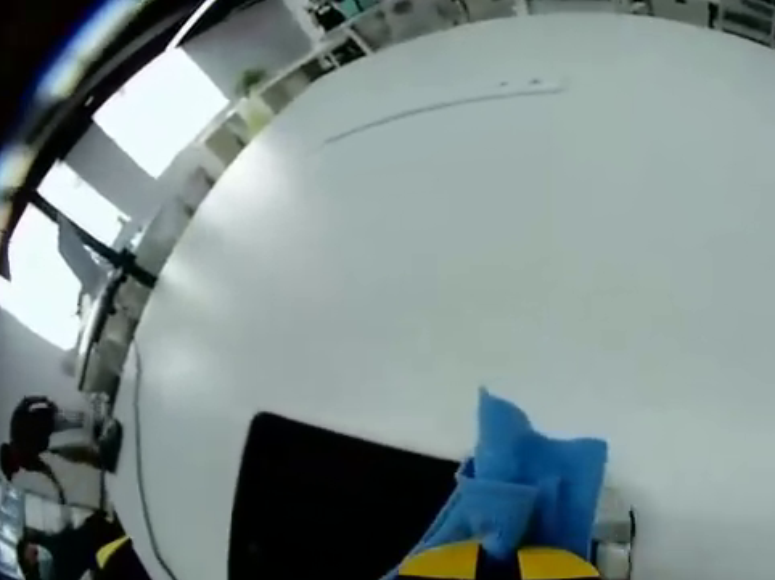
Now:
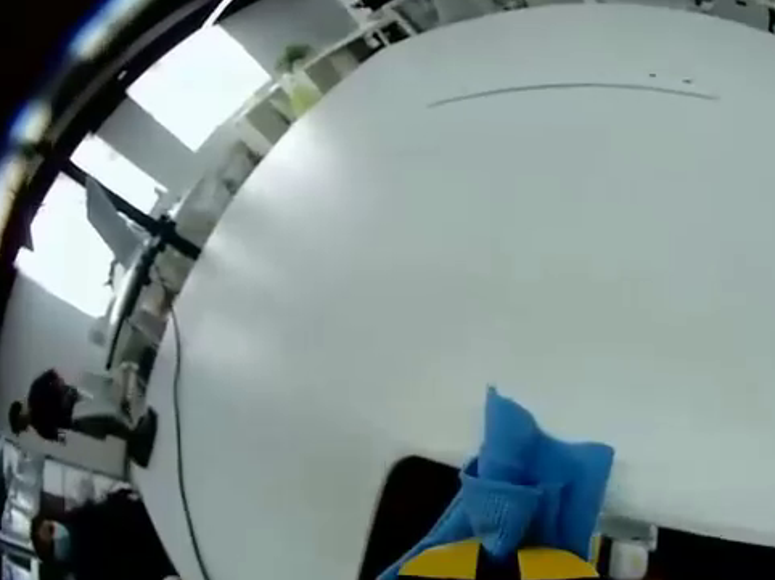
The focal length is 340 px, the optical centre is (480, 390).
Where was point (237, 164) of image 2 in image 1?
[197, 190]
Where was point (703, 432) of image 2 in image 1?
[446, 375]
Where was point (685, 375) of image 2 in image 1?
[435, 330]
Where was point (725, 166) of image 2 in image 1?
[535, 148]
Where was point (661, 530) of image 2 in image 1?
[403, 456]
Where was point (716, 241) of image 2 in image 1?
[493, 217]
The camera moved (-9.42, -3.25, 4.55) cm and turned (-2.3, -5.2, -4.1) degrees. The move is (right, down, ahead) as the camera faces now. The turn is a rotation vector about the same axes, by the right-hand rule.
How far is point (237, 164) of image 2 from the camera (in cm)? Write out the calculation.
Match in image 1: (197, 190)
Lens distortion: too large to triangulate
Estimated depth ~ 244.2 cm
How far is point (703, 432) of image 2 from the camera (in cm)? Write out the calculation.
Match in image 1: (446, 375)
Lens distortion: too large to triangulate
Estimated depth ~ 11.9 cm
